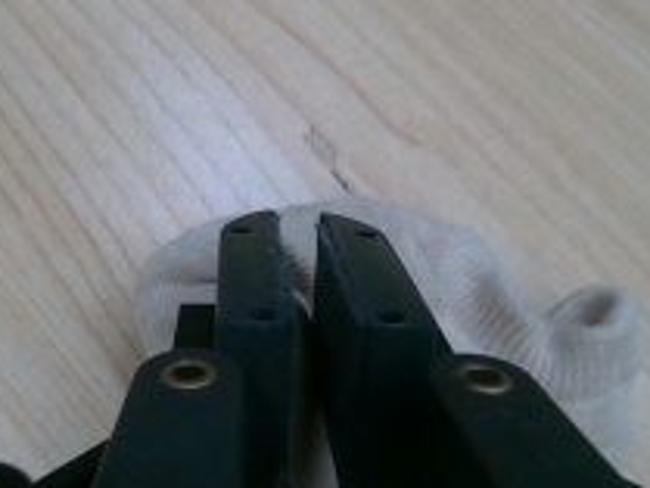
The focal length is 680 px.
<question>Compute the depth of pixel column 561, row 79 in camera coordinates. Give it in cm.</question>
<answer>17.7 centimetres</answer>
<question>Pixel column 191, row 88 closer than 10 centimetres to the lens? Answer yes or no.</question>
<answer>no</answer>
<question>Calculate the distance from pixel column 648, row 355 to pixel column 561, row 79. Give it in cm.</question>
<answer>7.1 centimetres</answer>
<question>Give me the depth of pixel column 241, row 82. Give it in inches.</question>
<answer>6.0 inches</answer>
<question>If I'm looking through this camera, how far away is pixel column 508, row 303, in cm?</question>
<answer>10.9 centimetres</answer>
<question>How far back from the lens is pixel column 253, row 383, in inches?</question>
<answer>2.9 inches</answer>
